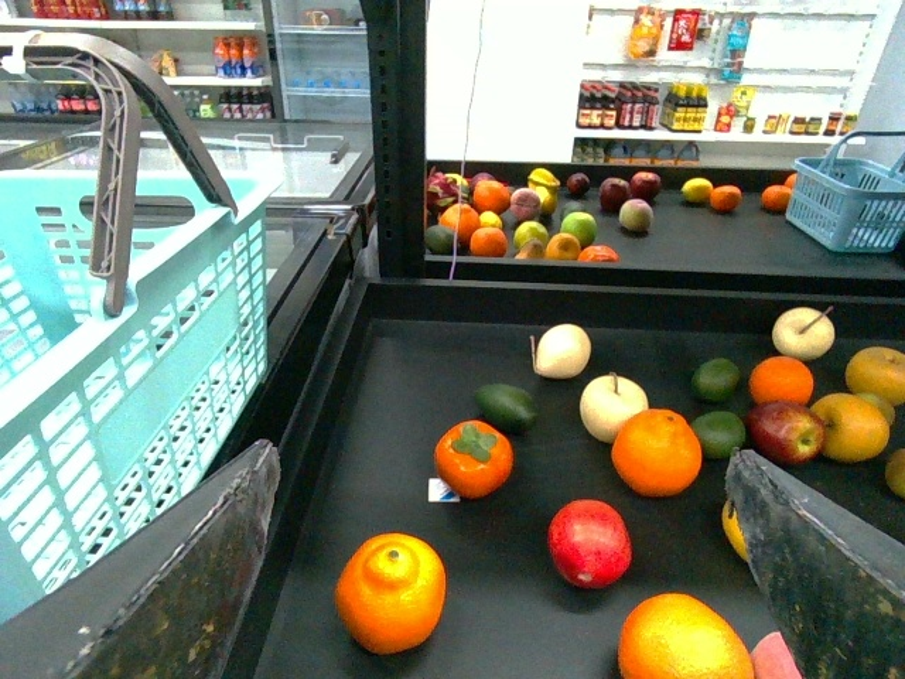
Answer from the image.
If the yellow fruit at (673,637) rolls and bumps the orange fruit at (390,587), does the orange fruit at (390,587) get pushed right or left as the camera sees it?
left

Which way, right or left in the camera's view, would the orange fruit at (390,587) move if kicked on the side turned away from the yellow fruit at (673,637)?
right

